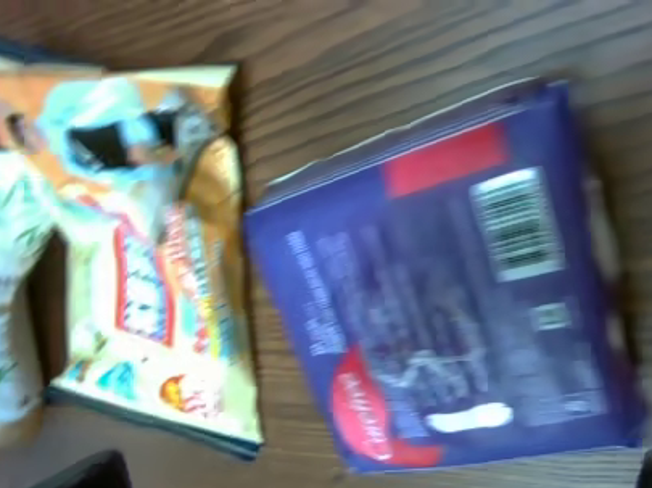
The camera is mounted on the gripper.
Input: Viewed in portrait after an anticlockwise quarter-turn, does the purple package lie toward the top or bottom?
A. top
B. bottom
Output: A. top
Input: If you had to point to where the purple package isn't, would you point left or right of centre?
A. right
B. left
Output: B. left
